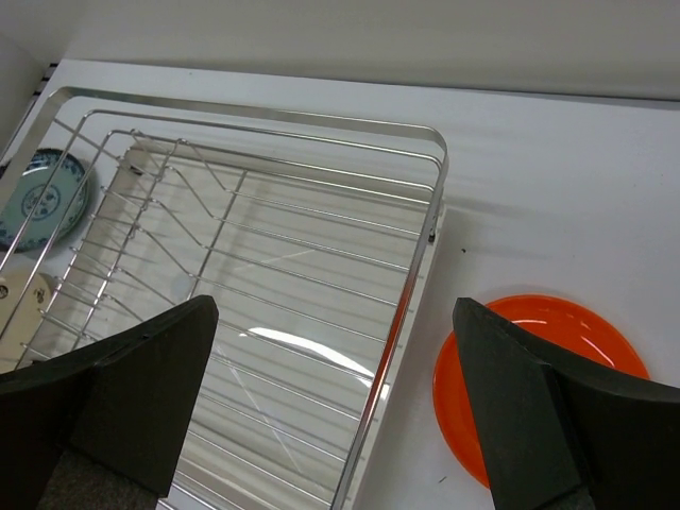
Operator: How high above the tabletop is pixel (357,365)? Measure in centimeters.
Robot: approximately 2.5 cm
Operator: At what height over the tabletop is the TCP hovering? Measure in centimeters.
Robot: approximately 22.7 cm
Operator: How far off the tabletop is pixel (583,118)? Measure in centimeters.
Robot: approximately 0.0 cm
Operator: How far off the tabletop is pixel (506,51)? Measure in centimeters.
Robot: approximately 4.3 cm
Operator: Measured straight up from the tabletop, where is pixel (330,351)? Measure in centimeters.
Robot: approximately 2.5 cm
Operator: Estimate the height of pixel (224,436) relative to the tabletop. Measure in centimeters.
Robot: approximately 2.7 cm
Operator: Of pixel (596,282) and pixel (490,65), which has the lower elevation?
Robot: pixel (596,282)
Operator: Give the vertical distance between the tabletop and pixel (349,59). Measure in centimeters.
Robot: approximately 2.4 cm
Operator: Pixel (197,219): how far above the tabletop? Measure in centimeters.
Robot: approximately 2.2 cm
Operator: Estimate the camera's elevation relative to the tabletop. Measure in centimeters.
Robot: approximately 36.5 cm
